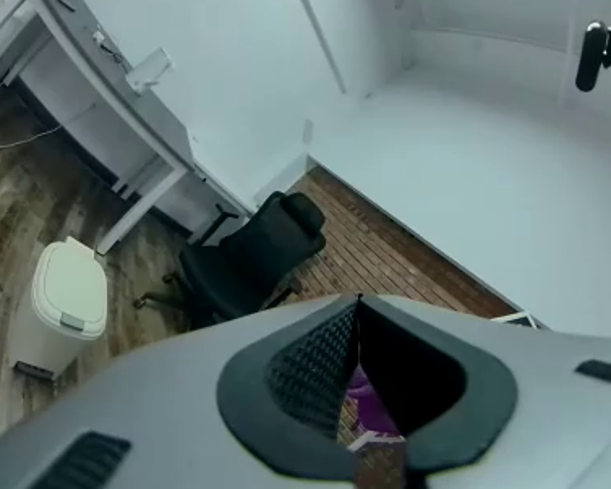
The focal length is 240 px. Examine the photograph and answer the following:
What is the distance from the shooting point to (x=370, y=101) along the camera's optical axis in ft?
7.11

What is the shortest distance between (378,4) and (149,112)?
7.366ft

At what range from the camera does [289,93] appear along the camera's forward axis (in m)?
1.86

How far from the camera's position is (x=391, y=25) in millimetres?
1735

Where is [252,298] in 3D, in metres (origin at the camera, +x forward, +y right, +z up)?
(1.501, -0.313, -0.321)

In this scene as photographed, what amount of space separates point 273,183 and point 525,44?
251.0cm

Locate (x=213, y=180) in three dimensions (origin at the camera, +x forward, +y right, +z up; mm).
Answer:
(1513, -593, 380)

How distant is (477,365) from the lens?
0.183ft

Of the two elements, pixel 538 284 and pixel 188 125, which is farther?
pixel 188 125

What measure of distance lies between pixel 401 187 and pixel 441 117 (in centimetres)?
78.0

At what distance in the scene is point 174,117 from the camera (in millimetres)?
1542

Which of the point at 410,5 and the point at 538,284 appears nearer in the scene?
the point at 538,284

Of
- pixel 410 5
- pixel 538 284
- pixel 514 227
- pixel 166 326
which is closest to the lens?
pixel 538 284

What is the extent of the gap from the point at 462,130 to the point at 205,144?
205.3cm

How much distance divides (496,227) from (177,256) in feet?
7.49

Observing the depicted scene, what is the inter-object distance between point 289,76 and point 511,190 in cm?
191.5

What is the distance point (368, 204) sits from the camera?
181.5cm

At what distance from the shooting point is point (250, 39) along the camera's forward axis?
4.722 feet

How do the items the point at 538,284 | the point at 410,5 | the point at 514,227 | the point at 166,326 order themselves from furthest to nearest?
1. the point at 410,5
2. the point at 166,326
3. the point at 514,227
4. the point at 538,284

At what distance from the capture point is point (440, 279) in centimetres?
134.6

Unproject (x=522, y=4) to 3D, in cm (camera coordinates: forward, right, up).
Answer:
(76.1, 154.3, 166.3)

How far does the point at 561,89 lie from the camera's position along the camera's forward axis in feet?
3.10

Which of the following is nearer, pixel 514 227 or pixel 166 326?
pixel 514 227
